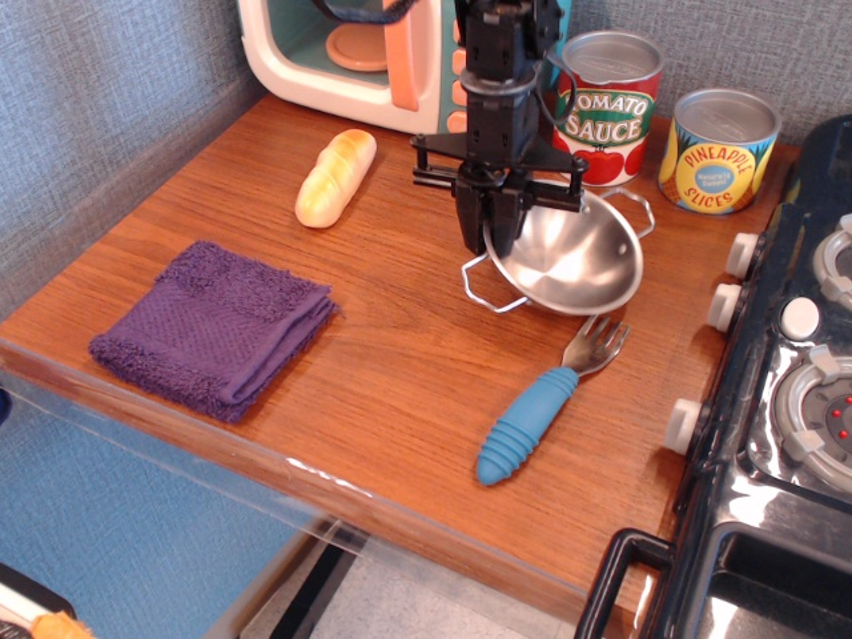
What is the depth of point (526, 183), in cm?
45.4
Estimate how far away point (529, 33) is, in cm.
40.6
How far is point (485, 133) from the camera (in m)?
0.439
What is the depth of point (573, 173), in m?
0.444
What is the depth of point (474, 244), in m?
0.487
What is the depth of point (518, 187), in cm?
45.2
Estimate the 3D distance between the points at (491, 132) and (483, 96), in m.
0.026
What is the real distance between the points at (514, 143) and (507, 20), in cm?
6.6
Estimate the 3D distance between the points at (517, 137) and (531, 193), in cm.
3.7
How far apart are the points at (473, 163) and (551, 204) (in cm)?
5.1
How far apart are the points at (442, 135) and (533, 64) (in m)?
0.069
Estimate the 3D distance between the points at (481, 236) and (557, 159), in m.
0.071
